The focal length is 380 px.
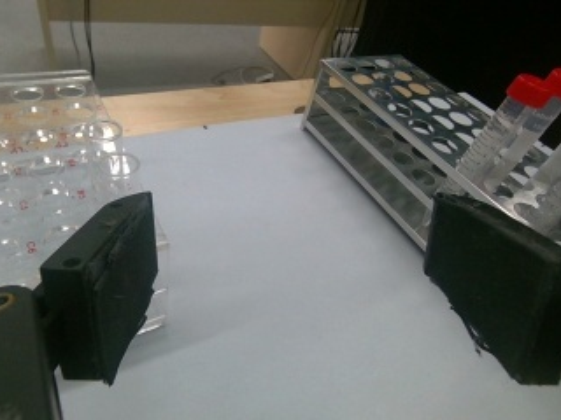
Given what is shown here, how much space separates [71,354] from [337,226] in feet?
0.817

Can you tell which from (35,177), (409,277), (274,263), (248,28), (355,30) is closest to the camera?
(35,177)

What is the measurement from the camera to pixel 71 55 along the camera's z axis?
1.452m

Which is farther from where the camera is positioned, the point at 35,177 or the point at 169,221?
the point at 169,221

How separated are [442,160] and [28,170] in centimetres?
24.6

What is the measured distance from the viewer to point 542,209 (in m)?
0.245

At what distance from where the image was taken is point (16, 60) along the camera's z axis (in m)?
1.590

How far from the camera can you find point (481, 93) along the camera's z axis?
1.127 metres

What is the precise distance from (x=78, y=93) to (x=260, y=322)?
0.586 feet

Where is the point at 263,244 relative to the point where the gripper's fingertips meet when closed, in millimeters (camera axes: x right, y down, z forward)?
(-13, 17, 154)

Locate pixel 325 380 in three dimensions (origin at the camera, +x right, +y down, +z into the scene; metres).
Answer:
(0.024, 0.094, 0.210)

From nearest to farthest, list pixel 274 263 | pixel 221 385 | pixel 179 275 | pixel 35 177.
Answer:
pixel 35 177, pixel 221 385, pixel 179 275, pixel 274 263

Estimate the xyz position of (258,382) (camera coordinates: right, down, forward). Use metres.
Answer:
(-0.012, 0.091, 0.200)

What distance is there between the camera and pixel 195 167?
308 mm

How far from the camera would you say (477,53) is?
112.0cm

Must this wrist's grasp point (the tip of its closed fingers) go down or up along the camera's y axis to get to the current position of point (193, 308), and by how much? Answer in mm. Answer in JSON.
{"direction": "down", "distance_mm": 51}

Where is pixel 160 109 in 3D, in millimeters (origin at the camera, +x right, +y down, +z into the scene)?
(-127, -106, 391)

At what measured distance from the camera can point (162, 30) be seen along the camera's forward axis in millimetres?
2134

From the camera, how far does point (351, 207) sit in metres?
0.320

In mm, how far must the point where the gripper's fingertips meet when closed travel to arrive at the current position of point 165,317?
125

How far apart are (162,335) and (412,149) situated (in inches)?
8.84

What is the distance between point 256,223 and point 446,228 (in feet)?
0.637

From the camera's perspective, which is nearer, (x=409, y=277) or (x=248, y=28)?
(x=409, y=277)

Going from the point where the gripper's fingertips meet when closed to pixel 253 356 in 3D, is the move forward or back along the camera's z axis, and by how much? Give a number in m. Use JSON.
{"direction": "forward", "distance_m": 0.095}

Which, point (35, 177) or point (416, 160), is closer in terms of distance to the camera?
point (35, 177)

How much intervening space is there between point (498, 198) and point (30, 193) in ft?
0.850

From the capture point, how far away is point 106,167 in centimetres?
18.7
